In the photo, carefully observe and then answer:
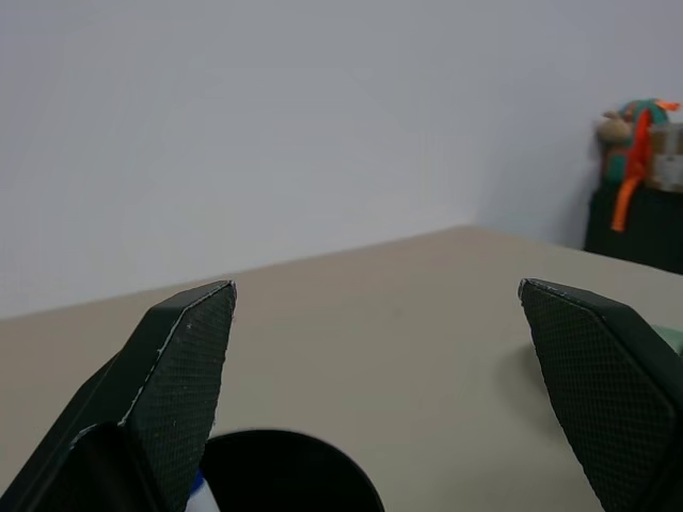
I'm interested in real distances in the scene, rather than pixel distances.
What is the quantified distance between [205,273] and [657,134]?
101.5cm

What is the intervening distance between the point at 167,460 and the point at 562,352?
76 millimetres

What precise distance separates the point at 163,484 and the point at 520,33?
97.6 centimetres

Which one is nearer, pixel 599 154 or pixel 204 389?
pixel 204 389

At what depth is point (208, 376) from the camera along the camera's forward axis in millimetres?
85

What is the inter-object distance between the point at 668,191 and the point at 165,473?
1188 mm

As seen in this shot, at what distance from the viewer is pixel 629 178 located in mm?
1001

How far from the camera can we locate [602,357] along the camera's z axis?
0.230 ft

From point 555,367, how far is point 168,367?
2.99 inches

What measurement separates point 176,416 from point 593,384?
7.2cm

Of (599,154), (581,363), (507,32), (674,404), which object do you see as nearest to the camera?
(674,404)

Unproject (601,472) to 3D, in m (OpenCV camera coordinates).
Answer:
(0.045, 0.037, 0.071)

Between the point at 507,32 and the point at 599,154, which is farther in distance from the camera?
the point at 599,154

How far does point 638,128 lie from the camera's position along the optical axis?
958mm

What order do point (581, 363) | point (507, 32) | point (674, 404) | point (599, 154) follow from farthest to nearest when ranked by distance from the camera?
point (599, 154)
point (507, 32)
point (581, 363)
point (674, 404)

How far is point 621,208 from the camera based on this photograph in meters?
1.024

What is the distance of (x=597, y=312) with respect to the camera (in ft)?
0.239

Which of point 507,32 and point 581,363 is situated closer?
point 581,363

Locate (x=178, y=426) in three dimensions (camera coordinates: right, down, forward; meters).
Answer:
(-0.027, 0.028, 0.069)

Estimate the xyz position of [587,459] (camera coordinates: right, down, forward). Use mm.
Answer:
(45, 37, 75)

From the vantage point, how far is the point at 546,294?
9.0 cm

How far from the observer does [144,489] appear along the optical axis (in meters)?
0.062

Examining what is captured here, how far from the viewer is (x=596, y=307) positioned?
74 millimetres
